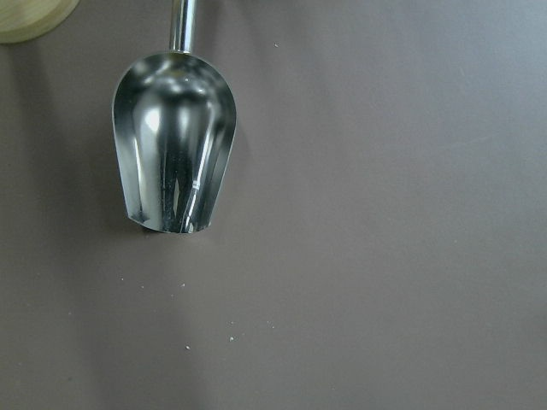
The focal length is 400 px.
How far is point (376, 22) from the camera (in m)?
0.353
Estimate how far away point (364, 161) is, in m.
0.354
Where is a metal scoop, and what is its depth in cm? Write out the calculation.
Pixel: (173, 106)
Edges: (113, 116), (235, 116)
Span in the image = 235 - 113 = 122 px
Real span ≈ 9.4 cm
Depth = focal length × real span / span in the image = 400 × 9.4 / 122 = 30.8 cm
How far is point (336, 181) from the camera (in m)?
0.353
